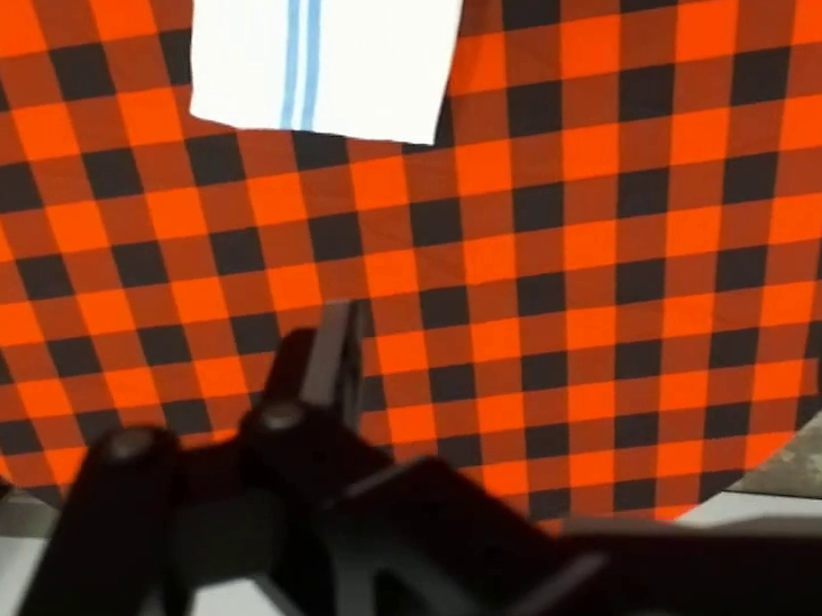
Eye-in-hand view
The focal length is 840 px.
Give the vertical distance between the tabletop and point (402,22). Point (402,22) is 3.7 cm above the tabletop.
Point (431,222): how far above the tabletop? Relative to the tabletop, the height of point (431,222) is 0.0 cm.
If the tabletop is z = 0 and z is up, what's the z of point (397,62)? Measured up from the tabletop, point (397,62) is at 3.7 cm.
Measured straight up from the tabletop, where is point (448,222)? Measured up from the tabletop, point (448,222) is at 0.0 cm.
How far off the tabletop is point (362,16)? Point (362,16) is 3.7 cm above the tabletop.
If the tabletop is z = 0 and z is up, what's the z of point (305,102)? Point (305,102) is 3.9 cm above the tabletop.
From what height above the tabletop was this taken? The camera is 58.0 cm above the tabletop.
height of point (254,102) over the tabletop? Point (254,102) is 4.0 cm above the tabletop.
